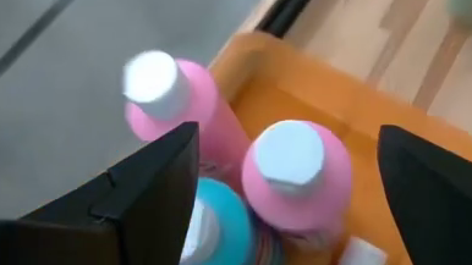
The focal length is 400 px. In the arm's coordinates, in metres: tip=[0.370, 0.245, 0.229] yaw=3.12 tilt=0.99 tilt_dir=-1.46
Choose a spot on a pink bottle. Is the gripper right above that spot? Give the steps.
Pink bottle: pixel (297, 182)
Going straight down, the gripper lands at: (311, 218)
Offset right in the image: about -0.002 m
Offset up in the image: about 0.006 m
Image right, in the arm's axes = (cos(yaw), sin(yaw)) = (cos(3.12), sin(3.12)) = (-1.000, 0.022)
Image up, in the arm's axes = (-sin(yaw), cos(yaw)) = (-0.022, -1.000)
Move = offset right * image right + offset up * image up = -0.002 * (-1.000, 0.022) + 0.006 * (-0.022, -1.000) = (0.002, -0.006) m
Target = tip + move = (0.370, 0.245) + (0.002, -0.006) = (0.372, 0.239) m
Distance to move = sqrt(0.002^2 + (-0.006)^2) = 0.006 m
Lined up (within 0.02 m)? 0.006 < 0.02, so yes
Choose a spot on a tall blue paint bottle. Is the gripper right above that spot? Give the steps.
Tall blue paint bottle: pixel (232, 249)
Going straight down, the gripper lands at: (311, 218)
Offset right in the image: about -0.033 m
Offset up in the image: about -0.011 m
Image right, in the arm's axes = (cos(yaw), sin(yaw)) = (cos(3.12), sin(3.12)) = (-1.000, 0.022)
Image up, in the arm's axes = (-sin(yaw), cos(yaw)) = (-0.022, -1.000)
Move = offset right * image right + offset up * image up = -0.033 * (-1.000, 0.022) + (-0.011) * (-0.022, -1.000) = (0.033, 0.010) m
Target = tip + move = (0.370, 0.245) + (0.033, 0.010) = (0.403, 0.255) m
Distance to move = sqrt(0.033^2 + 0.010^2) = 0.034 m
Lined up (within 0.02 m)? 0.034 >= 0.02, so no
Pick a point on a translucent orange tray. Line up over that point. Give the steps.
Translucent orange tray: pixel (279, 84)
Going straight down, the gripper lands at: (311, 218)
Offset right in the image: about -0.025 m
Offset up in the image: about 0.148 m
Image right, in the arm's axes = (cos(yaw), sin(yaw)) = (cos(3.12), sin(3.12)) = (-1.000, 0.022)
Image up, in the arm's axes = (-sin(yaw), cos(yaw)) = (-0.022, -1.000)
Move = offset right * image right + offset up * image up = -0.025 * (-1.000, 0.022) + 0.148 * (-0.022, -1.000) = (0.022, -0.149) m
Target = tip + move = (0.370, 0.245) + (0.022, -0.149) = (0.392, 0.096) m
Distance to move = sqrt(0.022^2 + (-0.149)^2) = 0.151 m
Lined up to begin with (within 0.02 m)? 0.151 >= 0.02, so no
